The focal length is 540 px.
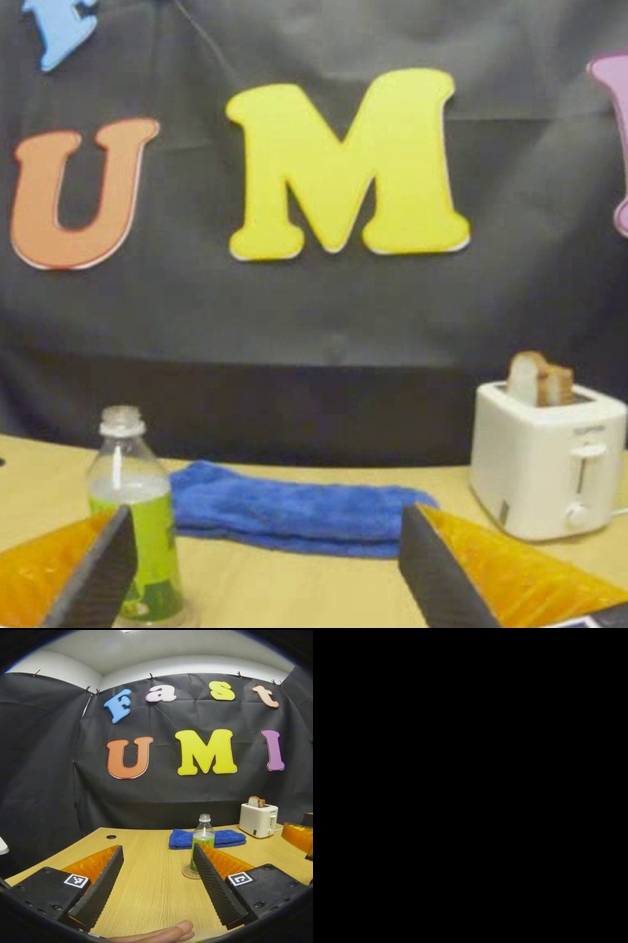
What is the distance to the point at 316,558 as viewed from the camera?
1.603 ft

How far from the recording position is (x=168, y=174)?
829 mm

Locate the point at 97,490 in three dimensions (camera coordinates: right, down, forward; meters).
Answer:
(-0.146, 0.141, 0.323)

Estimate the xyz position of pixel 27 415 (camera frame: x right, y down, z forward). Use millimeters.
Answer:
(-545, 229, 889)

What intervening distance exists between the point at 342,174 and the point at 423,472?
0.509m

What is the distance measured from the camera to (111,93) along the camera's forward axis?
88.0 centimetres

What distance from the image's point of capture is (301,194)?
77.2 cm

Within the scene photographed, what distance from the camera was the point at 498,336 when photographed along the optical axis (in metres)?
0.693

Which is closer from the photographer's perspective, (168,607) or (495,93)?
(168,607)

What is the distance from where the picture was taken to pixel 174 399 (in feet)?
2.629

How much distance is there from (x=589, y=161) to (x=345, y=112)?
37.9cm

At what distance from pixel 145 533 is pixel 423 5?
92.0 cm

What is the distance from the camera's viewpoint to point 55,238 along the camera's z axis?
2.851 ft

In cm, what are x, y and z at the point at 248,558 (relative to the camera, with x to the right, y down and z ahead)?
(-6.2, 28.6, 48.7)

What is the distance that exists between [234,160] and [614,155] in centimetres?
58.2

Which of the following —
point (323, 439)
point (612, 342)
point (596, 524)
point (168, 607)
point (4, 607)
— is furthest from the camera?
point (323, 439)

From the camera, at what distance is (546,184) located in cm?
66.9

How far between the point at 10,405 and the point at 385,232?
0.796 meters

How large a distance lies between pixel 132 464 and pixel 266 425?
0.452 m

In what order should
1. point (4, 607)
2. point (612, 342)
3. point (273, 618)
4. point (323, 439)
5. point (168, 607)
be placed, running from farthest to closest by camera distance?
point (323, 439) > point (612, 342) > point (273, 618) > point (168, 607) > point (4, 607)

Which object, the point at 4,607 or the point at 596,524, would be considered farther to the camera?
the point at 596,524

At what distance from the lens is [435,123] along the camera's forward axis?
28.48 inches

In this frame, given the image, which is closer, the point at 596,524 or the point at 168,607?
the point at 168,607
